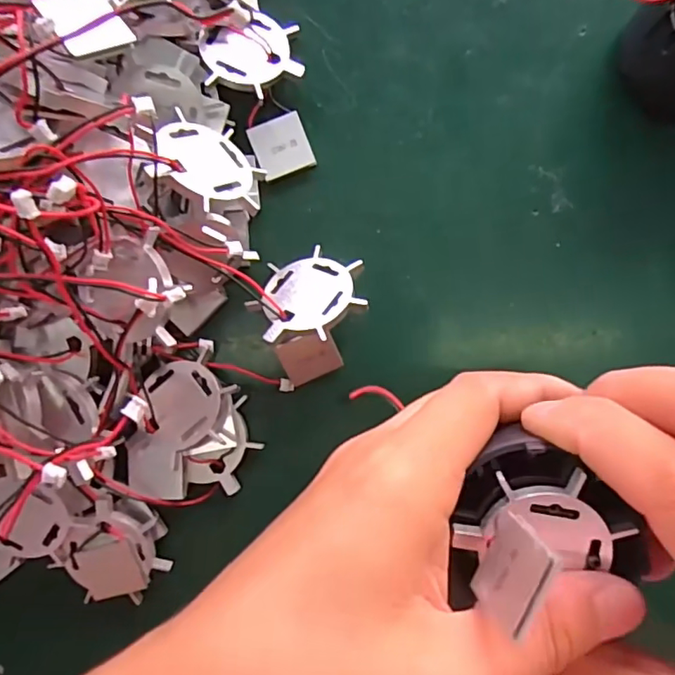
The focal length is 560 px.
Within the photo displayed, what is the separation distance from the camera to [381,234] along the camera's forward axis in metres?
0.21

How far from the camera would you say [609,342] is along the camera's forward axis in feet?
0.69

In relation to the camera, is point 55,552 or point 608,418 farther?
point 55,552

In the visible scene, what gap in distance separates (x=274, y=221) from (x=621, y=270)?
133 millimetres

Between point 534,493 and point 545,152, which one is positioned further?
point 545,152

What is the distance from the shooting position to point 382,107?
0.21 meters

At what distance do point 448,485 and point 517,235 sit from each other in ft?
0.38

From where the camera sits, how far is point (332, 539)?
0.13 metres

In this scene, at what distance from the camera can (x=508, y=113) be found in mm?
212

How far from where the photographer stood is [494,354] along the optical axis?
21.2 cm

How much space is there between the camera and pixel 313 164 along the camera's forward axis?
0.21 metres

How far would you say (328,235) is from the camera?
0.691 feet

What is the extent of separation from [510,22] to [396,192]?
0.08 m

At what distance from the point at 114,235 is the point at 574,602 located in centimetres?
15.6

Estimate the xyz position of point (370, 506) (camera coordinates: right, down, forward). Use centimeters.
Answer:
(0.7, 3.8, 12.7)

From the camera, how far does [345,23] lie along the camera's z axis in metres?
0.21

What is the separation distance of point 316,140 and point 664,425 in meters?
0.15

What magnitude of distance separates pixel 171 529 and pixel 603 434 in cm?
15.6

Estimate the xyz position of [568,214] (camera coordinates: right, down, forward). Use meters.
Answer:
(0.087, -0.047, 0.212)

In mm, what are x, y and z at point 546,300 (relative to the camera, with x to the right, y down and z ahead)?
(79, -14, 211)

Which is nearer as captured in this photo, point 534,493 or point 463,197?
point 534,493
